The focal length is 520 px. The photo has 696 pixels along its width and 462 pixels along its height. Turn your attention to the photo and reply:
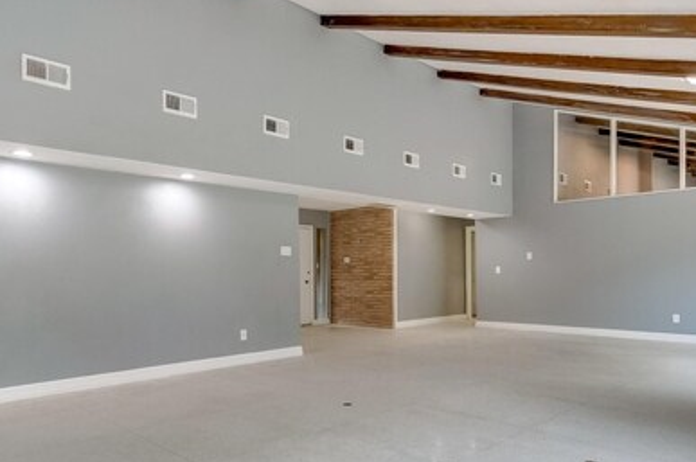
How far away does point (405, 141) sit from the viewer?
854 centimetres

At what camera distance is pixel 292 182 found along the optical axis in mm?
6680

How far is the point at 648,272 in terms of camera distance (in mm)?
9226

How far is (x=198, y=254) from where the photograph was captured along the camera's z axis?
6.39 metres

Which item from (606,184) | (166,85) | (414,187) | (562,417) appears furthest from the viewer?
(606,184)

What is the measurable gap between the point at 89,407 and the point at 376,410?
2.65 m

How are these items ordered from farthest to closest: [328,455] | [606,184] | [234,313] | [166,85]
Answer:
[606,184], [234,313], [166,85], [328,455]

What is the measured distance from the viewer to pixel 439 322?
1163cm

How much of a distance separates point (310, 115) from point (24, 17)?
136 inches

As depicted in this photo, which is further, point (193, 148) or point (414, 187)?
point (414, 187)

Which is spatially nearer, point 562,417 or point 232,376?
point 562,417

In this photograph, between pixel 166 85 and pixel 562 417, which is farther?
pixel 166 85

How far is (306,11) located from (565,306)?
716cm

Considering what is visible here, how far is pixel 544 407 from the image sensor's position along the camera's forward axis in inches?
189

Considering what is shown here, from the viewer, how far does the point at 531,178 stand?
10.8m

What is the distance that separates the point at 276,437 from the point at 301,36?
5110mm

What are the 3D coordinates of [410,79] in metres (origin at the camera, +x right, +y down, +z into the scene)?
(1.01, -2.47, 8.71)

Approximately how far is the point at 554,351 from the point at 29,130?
24.2ft

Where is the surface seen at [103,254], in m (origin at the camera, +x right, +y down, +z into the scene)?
(-2.68, 0.26, 5.51)

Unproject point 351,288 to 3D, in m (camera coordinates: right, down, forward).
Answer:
(0.05, 1.25, 11.15)

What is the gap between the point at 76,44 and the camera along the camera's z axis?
471 centimetres

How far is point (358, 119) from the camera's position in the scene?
7681 millimetres

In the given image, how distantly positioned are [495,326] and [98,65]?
352 inches
